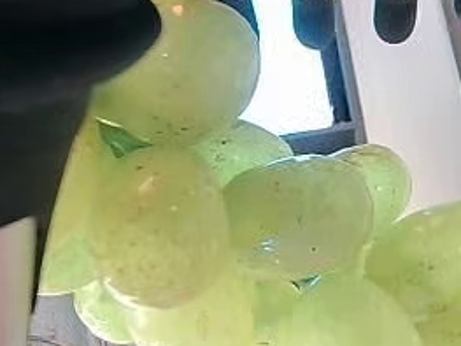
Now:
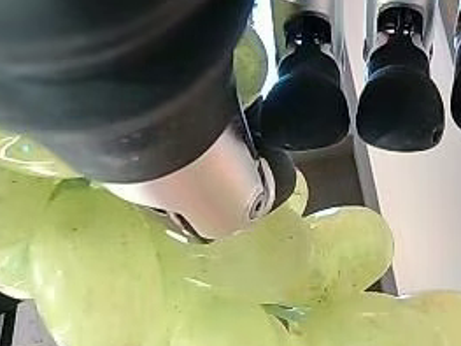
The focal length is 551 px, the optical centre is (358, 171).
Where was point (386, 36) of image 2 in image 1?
moved
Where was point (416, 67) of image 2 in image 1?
moved
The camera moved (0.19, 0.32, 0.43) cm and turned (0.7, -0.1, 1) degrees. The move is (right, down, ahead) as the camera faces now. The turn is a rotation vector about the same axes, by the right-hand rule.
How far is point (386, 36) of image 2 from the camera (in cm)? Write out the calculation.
In image 1: it moved, so can't triangulate
Depth by eye ≈ 14.7 cm
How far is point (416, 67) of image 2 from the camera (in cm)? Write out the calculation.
In image 1: it moved, so can't triangulate
Depth by eye ≈ 14.3 cm
